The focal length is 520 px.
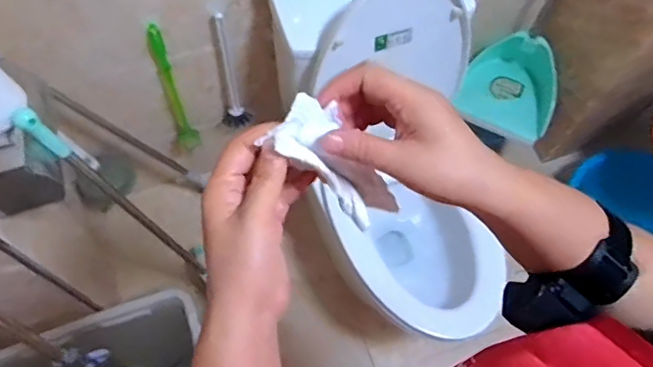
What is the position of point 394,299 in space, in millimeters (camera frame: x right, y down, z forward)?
(130, 223, 1000)

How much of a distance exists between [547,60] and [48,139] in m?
1.089

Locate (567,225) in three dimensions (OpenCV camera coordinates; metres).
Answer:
(0.164, 0.028, 0.352)

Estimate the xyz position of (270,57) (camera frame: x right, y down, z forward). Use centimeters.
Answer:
(-12.4, -27.7, 112.4)

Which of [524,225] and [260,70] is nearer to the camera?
[524,225]

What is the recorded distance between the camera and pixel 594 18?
3.796ft

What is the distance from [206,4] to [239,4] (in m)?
0.062

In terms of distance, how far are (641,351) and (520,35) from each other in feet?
3.723

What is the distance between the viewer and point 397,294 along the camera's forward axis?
1.004 metres

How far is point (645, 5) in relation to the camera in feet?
3.455

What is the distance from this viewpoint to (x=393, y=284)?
1.008 m

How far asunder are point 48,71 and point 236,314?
33.20 inches

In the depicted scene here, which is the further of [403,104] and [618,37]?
[618,37]

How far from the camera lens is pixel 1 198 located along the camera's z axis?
0.800 m

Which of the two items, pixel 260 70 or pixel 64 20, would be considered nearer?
pixel 64 20

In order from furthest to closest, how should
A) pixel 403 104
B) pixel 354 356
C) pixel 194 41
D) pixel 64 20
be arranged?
pixel 354 356 → pixel 194 41 → pixel 64 20 → pixel 403 104

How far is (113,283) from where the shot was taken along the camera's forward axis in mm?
1272

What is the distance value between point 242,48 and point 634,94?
916mm

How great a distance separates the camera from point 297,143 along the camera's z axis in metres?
0.354

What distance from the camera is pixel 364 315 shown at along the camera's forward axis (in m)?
1.299

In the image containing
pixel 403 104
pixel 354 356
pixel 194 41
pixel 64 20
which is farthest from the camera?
pixel 354 356

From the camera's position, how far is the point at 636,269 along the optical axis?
0.350m

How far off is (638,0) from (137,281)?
4.362ft
